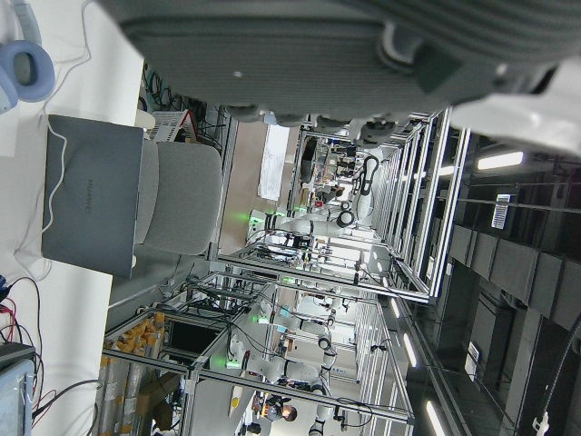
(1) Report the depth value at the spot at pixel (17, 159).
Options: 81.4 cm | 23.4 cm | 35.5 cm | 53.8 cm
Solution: 81.4 cm
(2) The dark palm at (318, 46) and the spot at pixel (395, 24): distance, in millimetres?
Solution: 17 mm.
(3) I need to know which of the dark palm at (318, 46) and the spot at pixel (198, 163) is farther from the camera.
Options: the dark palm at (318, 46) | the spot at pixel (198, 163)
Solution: the spot at pixel (198, 163)
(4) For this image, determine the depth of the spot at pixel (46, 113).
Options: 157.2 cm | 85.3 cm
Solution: 85.3 cm
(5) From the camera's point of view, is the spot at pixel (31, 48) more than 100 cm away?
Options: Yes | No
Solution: No
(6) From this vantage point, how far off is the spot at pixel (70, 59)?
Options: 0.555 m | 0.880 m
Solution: 0.880 m
